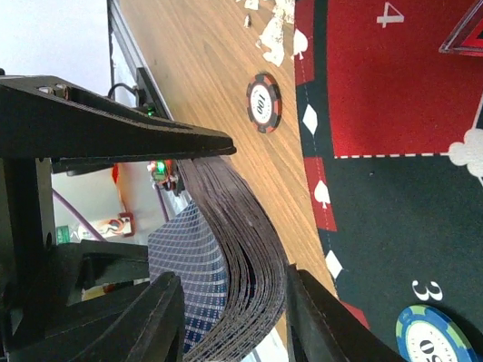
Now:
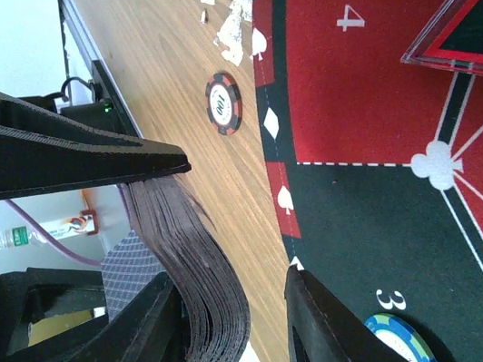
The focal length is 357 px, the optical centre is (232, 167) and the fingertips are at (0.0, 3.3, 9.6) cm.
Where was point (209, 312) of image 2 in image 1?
[252, 268]
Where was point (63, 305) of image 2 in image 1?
[112, 274]
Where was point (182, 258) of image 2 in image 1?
[227, 214]
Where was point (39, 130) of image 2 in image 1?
[105, 110]
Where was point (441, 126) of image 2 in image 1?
[479, 114]
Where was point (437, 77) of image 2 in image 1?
[475, 66]
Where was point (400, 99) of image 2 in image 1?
[439, 89]
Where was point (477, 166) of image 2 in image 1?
out of view
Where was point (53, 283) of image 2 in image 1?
[104, 252]
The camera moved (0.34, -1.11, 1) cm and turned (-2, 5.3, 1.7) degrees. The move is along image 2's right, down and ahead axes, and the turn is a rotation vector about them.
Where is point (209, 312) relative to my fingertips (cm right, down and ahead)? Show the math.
In image 1: (252, 268)
Lens distortion: small
Corrected for the turn = (252, 268) rotated by (2, -5.3, -1.7) degrees = (222, 254)
Disparity in y = 254 - 312 = -58 px
Pixels from centre = 254 - 167 = 87 px
Depth = (focal length · move down - pixels from centre · move ahead) / disparity = (357 · (-1.11) - 87 · 1) / (-58) = (-396.27 - 87) / (-58) = -483.27 / (-58) = 8.3 cm
Right of the camera = (x - centre x) · depth / focal length = (209 - 232) · 8.3 / 357 = -0.5 cm
Down from the camera = (y - centre y) · depth / focal length = (312 - 167) · 8.3 / 357 = 3.4 cm
Offset = (right, down, depth) - fingertips = (-0.5, 3.4, 8.3) - (0.0, 3.3, 9.6) = (-0.5, 0.1, -1.3) cm
If I closed now, would that point be between the fingertips? yes
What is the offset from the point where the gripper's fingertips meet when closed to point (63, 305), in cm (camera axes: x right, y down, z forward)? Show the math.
In image 1: (112, 274)
Lens distortion: small
Corrected for the turn = (112, 274) rotated by (2, -5.3, -1.7) degrees = (79, 268)
Disparity in y = 268 - 305 = -37 px
Pixels from centre = 268 - 167 = 101 px
Depth = (focal length · move down - pixels from centre · move ahead) / disparity = (357 · (-1.11) - 101 · 1) / (-37) = (-396.27 - 101) / (-37) = -497.27 / (-37) = 13.4 cm
Right of the camera ≈ -6.5 cm
Down from the camera ≈ 5.2 cm
Offset = (right, down, depth) - fingertips = (-6.5, 5.2, 13.4) - (0.0, 3.3, 9.6) = (-6.5, 1.9, 3.8) cm
If I closed now, would that point be between the fingertips? no
